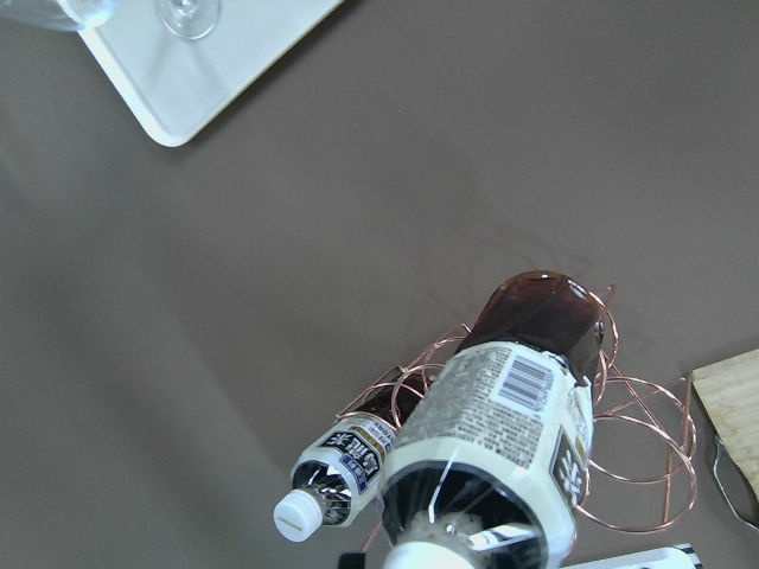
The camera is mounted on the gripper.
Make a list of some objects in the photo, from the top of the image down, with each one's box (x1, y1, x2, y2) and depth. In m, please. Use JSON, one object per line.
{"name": "white tray", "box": [79, 0, 342, 147], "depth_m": 0.520}
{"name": "small dark bottle", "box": [381, 271, 602, 569], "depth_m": 0.158}
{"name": "copper wire rack", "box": [336, 286, 696, 533], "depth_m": 0.473}
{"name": "wooden board", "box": [693, 350, 759, 496], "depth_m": 0.433}
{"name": "small dark bottle", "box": [274, 370, 425, 542], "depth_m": 0.373}

